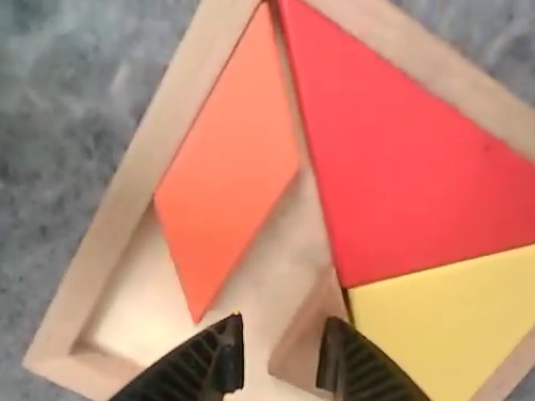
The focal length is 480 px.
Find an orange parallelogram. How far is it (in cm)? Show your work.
Pixel: (223, 197)
Opposite edges: (185, 138), (282, 191)
Apparent span = sqrt((282 - 185)^2 + (191 - 138)^2) = 111 px
Physical span: about 2.5 cm
Distance = focal length * physical span / apparent span = 480 * 2.5 / 111 = 10.8 cm
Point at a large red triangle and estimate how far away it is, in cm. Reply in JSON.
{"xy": [411, 159], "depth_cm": 11.1}
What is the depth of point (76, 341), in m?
0.127
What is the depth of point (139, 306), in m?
0.129
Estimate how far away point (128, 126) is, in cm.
11.6
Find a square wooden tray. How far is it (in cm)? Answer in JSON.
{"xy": [123, 245], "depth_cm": 11.9}
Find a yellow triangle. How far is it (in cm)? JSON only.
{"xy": [454, 319], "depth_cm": 12.6}
